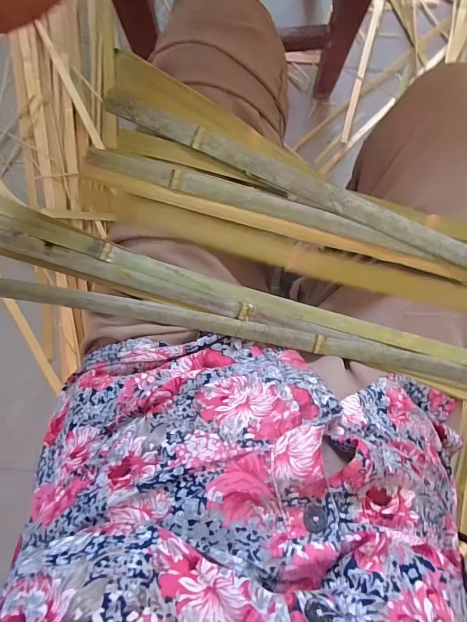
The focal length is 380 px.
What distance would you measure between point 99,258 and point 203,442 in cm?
16.8

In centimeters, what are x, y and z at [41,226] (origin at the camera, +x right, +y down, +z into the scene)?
(-14.8, -6.5, 31.0)

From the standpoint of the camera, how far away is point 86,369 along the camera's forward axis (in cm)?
32.5

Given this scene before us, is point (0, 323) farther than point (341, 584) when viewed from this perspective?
Yes

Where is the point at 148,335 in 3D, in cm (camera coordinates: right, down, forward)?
(-6.9, 2.1, 31.9)

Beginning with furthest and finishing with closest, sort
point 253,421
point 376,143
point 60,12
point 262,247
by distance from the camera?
point 60,12 > point 376,143 > point 262,247 > point 253,421

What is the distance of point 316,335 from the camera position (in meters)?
0.314

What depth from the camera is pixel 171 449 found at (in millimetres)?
236

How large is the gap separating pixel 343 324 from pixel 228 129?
0.183 m

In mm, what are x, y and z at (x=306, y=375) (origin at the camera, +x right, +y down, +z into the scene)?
(54, 47, 272)

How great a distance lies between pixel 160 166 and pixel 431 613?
328mm

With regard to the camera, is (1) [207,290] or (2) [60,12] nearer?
(1) [207,290]

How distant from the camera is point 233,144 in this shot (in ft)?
1.025

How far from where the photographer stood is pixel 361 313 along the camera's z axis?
1.083ft

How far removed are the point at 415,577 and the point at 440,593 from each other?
0.57 inches

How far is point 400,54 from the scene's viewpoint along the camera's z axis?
72.7 centimetres

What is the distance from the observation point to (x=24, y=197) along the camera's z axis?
0.745 meters

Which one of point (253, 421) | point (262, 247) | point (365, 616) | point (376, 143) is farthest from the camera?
point (376, 143)

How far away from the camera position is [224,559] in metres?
0.184

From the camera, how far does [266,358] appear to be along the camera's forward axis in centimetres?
30.3

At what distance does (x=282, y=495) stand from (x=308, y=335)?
0.476 ft

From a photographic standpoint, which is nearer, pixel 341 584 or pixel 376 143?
pixel 341 584

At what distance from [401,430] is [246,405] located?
0.395ft
